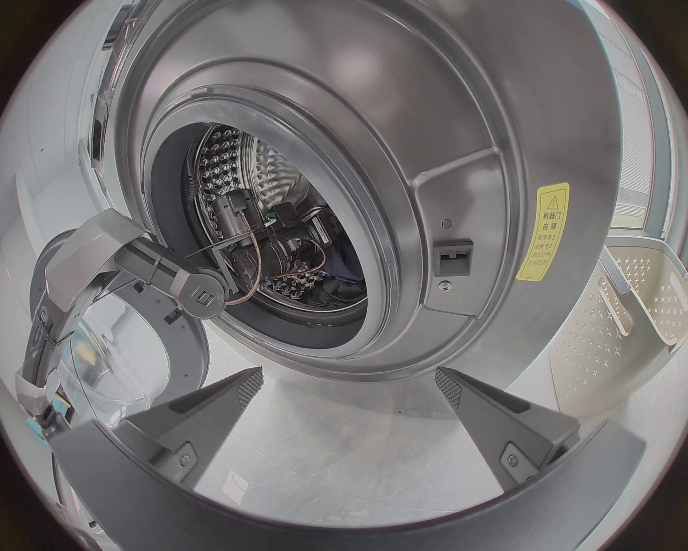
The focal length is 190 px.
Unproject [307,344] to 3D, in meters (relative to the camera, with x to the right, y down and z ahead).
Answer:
(-0.056, 0.104, 0.265)

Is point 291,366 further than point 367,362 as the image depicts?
Yes

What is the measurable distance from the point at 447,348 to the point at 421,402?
0.199 meters

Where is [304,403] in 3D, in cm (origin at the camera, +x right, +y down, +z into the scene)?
(-12.1, 38.7, 48.1)

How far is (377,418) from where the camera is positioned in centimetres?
39.7

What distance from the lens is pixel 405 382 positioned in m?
0.218

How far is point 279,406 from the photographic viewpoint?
49.0cm

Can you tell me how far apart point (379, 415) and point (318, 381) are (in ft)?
0.684

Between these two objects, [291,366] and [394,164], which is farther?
[291,366]

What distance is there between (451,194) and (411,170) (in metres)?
0.021

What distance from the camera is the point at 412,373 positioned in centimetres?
19.6

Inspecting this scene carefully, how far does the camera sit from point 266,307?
0.324 meters

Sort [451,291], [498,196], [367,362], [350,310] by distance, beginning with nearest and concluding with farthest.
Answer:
1. [498,196]
2. [451,291]
3. [367,362]
4. [350,310]

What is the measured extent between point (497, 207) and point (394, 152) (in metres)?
0.053

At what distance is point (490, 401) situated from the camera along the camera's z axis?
0.051 m

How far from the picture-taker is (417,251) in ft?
0.332

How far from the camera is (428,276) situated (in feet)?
0.359
